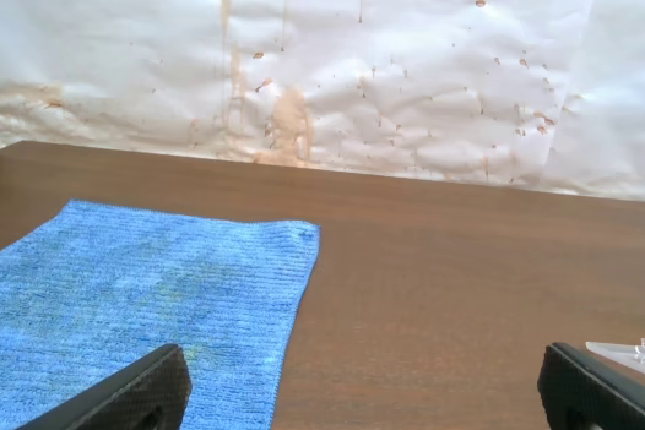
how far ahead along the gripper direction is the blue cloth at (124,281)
approximately 21.3 cm
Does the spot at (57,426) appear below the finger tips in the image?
yep
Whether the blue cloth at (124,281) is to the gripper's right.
nope
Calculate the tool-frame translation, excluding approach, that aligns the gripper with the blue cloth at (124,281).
22.4 cm left; 13.4 cm down
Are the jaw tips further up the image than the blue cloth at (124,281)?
nope
